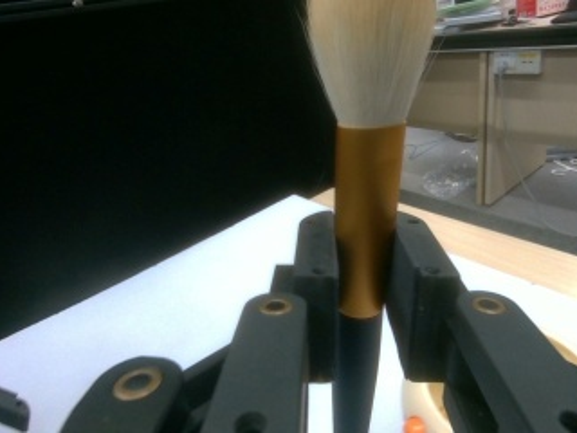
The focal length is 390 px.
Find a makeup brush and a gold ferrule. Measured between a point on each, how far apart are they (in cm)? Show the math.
Makeup brush: at (363, 82), depth ≈ 7.9 cm
Gold ferrule: at (368, 148), depth ≈ 8.4 cm
Difference across the image ≈ 1.3 cm
Depth difference = 8.4 − 7.9 = 0.5 cm
Straight-line distance = √(difference across the image² + depth difference²) = √(1.3² + 0.5²) = 1.4 cm
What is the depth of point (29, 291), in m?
0.645
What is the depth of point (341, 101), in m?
0.082
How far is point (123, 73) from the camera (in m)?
0.724
